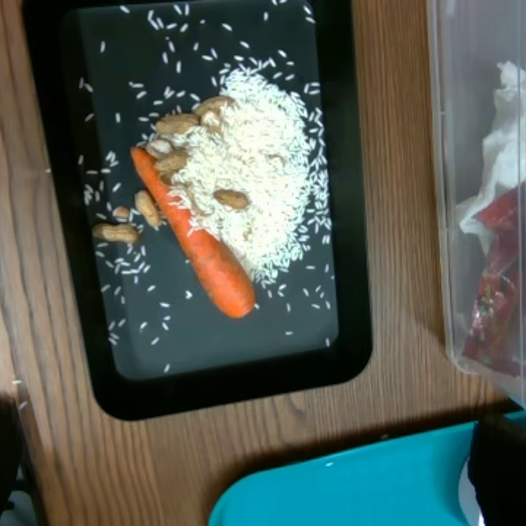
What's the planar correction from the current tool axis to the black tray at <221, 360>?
left 1.9 centimeters / down 14.3 centimeters
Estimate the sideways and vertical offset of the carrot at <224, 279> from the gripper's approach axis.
left 1.5 centimeters / down 7.4 centimeters
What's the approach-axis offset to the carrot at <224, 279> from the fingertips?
20.5 centimeters
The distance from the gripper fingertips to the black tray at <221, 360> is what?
25.4 centimeters
